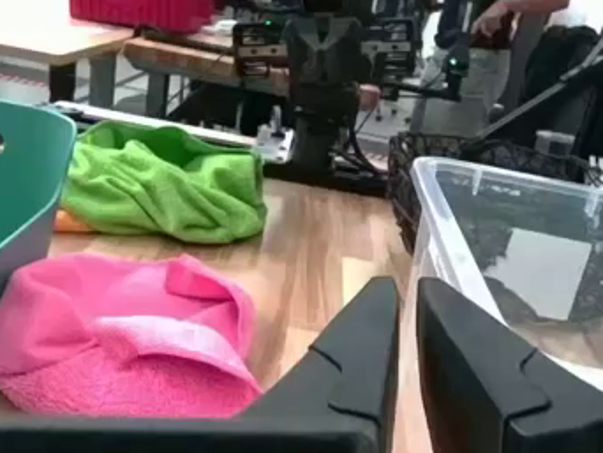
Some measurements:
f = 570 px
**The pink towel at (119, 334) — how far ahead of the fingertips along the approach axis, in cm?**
Approx. 16.1 cm.

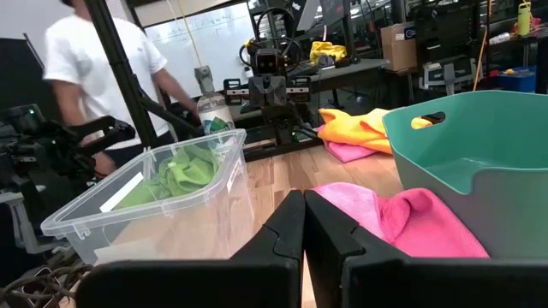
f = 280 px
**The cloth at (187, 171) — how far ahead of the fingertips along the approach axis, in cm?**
Approx. 33.5 cm.

